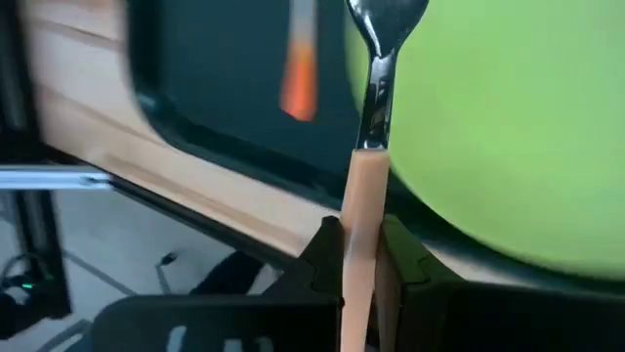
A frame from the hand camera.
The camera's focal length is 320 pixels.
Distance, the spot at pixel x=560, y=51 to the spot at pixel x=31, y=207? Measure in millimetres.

555 mm

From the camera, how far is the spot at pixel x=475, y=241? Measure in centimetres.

20.7 cm

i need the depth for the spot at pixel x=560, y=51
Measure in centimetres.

15.9 cm

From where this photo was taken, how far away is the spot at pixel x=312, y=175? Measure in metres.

0.241 m

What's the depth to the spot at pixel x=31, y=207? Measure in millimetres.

401 mm

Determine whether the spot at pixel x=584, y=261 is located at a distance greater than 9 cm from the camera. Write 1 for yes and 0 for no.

1

